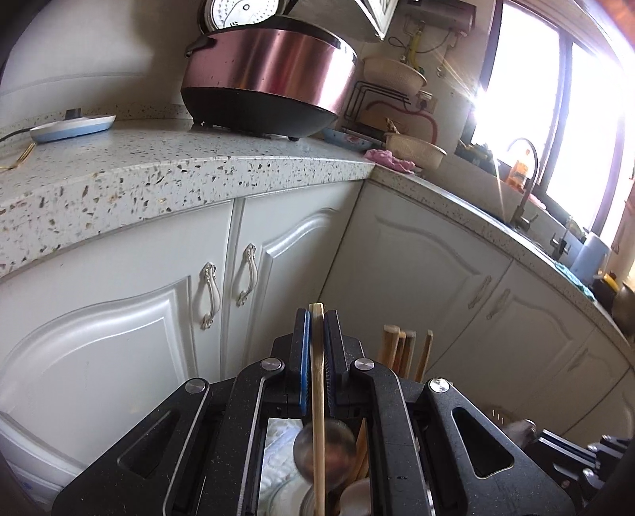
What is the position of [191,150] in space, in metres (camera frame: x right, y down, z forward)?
(-0.107, -0.095, 0.179)

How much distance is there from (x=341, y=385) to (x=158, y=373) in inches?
11.61

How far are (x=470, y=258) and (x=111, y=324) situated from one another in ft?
2.302

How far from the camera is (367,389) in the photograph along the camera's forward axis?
7.2 centimetres

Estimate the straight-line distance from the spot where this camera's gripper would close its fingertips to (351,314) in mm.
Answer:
681

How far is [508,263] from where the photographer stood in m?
0.483

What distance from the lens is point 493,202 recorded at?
0.865 metres

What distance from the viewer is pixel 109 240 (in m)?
0.133

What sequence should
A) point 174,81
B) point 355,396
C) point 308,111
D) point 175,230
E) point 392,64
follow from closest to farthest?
1. point 355,396
2. point 175,230
3. point 308,111
4. point 174,81
5. point 392,64

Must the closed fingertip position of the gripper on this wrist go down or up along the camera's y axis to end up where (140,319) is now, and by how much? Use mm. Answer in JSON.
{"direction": "down", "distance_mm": 26}

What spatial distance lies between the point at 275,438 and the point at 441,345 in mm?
609

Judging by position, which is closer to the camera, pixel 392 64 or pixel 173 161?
pixel 173 161

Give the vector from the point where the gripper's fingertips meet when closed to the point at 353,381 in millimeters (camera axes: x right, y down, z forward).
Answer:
(14, 7, -55)

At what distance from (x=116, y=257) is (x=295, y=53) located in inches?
13.68

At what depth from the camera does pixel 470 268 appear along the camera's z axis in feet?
1.793

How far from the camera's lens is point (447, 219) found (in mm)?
538

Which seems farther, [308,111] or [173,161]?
[308,111]

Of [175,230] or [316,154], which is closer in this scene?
[175,230]

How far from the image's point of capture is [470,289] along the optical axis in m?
0.561

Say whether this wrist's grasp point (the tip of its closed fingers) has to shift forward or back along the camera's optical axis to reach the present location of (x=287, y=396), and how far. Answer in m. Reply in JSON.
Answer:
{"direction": "back", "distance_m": 0.062}

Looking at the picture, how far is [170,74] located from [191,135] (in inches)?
15.21

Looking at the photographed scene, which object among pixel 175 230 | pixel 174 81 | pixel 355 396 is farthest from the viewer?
pixel 174 81

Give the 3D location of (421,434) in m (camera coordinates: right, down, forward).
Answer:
(0.035, 0.057, 0.059)

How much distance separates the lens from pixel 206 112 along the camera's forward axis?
0.345m

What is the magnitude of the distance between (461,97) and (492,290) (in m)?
0.890

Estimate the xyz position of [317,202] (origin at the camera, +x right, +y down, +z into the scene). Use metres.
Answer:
(0.006, -0.103, 0.431)

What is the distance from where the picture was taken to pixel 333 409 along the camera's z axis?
0.067 metres
